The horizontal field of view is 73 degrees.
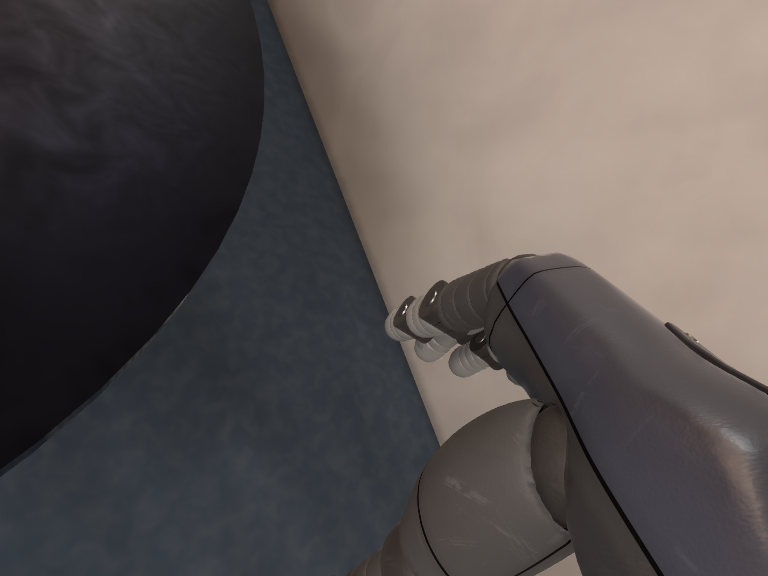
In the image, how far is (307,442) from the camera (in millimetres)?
1364

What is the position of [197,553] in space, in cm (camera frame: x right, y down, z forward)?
(-39.8, 56.6, 111.3)

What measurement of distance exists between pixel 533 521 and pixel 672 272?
110.4 centimetres

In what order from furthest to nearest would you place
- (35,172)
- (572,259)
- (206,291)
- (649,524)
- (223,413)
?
(206,291), (223,413), (35,172), (572,259), (649,524)

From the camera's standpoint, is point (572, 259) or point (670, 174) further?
point (670, 174)

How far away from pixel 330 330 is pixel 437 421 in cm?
43.1

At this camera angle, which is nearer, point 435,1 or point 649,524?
point 649,524

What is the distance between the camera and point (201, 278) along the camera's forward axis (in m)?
1.400

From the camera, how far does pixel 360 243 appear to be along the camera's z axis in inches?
70.49

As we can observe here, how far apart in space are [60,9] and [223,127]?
20.3 centimetres

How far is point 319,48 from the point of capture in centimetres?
186.4

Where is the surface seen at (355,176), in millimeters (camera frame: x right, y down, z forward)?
(-97, -380, 1782)

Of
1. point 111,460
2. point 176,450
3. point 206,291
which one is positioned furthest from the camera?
point 206,291

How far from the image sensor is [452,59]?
55.61 inches

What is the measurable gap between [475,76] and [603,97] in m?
0.367

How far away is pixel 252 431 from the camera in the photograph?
129.5 centimetres

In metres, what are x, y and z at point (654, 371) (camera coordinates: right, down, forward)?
(0.044, 0.014, 0.085)

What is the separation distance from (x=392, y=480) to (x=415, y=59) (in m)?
1.203

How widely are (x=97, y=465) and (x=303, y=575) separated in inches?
20.56

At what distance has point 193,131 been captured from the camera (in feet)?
1.965

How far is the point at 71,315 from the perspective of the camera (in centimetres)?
44.3

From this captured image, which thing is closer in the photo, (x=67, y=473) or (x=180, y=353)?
(x=67, y=473)

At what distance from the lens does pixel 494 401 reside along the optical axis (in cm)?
142.3
